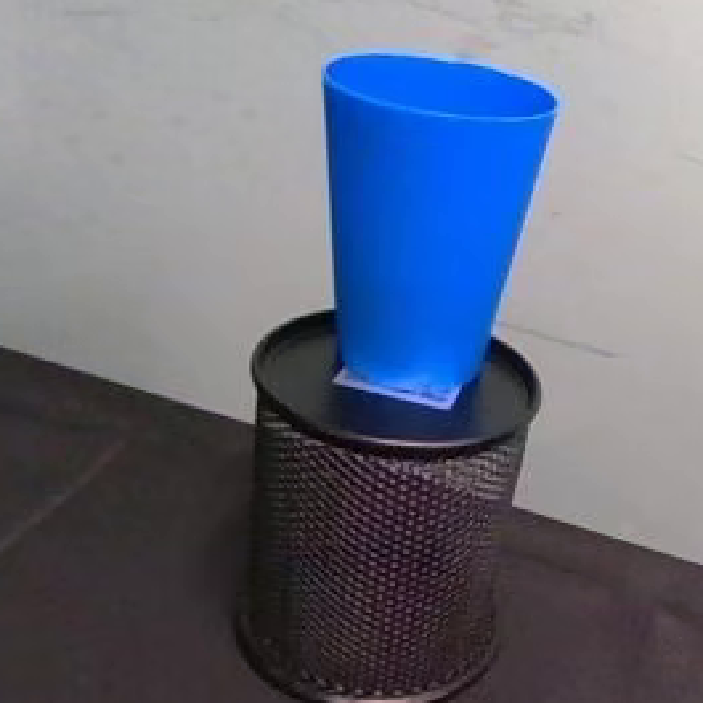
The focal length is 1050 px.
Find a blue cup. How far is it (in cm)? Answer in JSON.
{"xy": [433, 141], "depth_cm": 25.3}
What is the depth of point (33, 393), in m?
0.443
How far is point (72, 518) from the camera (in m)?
0.379
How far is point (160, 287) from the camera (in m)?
0.770
